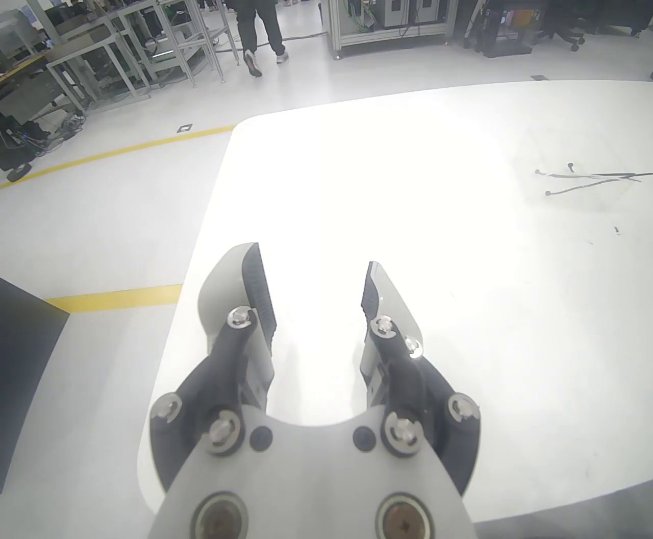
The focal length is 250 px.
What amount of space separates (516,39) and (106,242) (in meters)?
3.721

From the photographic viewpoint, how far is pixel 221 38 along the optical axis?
357.3 cm

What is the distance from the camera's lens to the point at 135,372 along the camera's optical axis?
978 mm

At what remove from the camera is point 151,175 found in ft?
5.744

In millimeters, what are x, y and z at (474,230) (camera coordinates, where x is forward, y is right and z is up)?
(265, 174, 43)

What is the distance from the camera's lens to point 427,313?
0.722ft

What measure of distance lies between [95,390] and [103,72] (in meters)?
4.001

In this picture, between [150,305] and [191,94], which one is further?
[191,94]

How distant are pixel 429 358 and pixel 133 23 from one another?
4.316 metres

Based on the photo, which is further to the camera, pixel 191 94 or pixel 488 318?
pixel 191 94

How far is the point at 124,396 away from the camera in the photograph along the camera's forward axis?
3.063ft

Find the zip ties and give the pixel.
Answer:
[577, 188]

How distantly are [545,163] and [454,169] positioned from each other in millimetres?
123

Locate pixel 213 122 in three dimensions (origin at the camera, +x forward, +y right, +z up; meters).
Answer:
(2.051, -0.891, 1.262)

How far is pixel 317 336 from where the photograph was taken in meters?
0.222

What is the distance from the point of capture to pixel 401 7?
214.2cm

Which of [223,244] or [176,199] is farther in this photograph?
[176,199]

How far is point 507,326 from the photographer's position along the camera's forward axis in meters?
0.203
